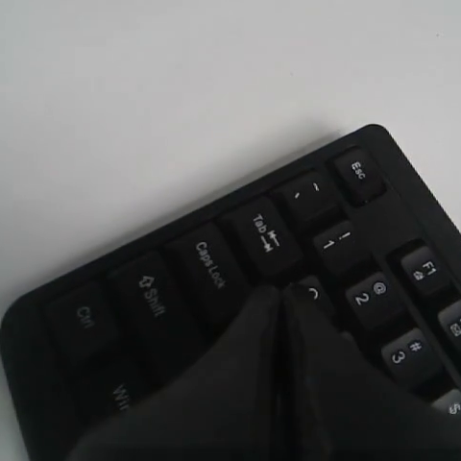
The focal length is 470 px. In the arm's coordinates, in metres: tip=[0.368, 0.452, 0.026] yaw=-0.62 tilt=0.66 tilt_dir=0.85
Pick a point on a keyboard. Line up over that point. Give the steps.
Keyboard: at (344, 223)
Spot straight below the gripper: (267, 347)
Gap right in the picture ≈ 0.022 m
Gap up in the picture ≈ 0.038 m
Picture right, in the arm's axes = (cos(yaw), sin(yaw)) = (cos(-0.62), sin(-0.62)) = (0.814, -0.581)
Picture up, in the arm's axes = (-sin(yaw), cos(yaw)) = (0.581, 0.814)
Move = gap right × picture right + gap up × picture up = 0.022 × (0.814, -0.581) + 0.038 × (0.581, 0.814) = (0.040, 0.018) m
Target = tip + move = (0.368, 0.452) + (0.040, 0.018) = (0.408, 0.470) m
Distance to move = √(0.040² + 0.018²) = 0.044 m
Lined up to begin with (within 0.02 m)? 0.044 ≥ 0.02, so no
